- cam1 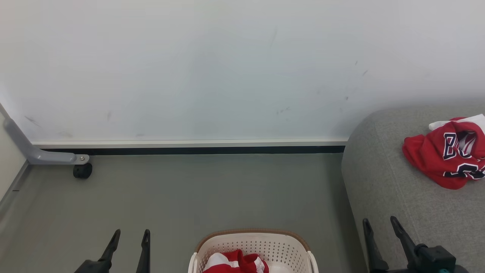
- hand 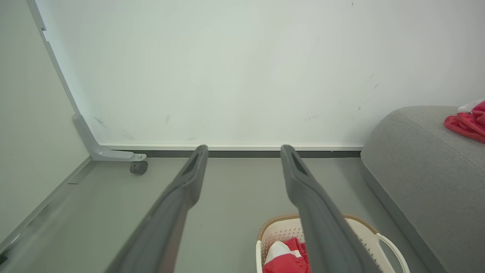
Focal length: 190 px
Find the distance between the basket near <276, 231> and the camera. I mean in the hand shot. The depth is 18.6 inches.
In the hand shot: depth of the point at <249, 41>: Approximately 22.6 inches.
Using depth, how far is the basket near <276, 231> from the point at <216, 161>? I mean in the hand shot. 16.5 inches or so.
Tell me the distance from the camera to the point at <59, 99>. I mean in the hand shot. Its depth is about 21.3 inches.
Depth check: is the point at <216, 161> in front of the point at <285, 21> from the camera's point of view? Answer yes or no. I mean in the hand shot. no
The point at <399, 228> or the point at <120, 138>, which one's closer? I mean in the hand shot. The point at <399, 228> is closer to the camera.
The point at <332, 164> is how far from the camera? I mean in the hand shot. 32.8 inches, roughly.
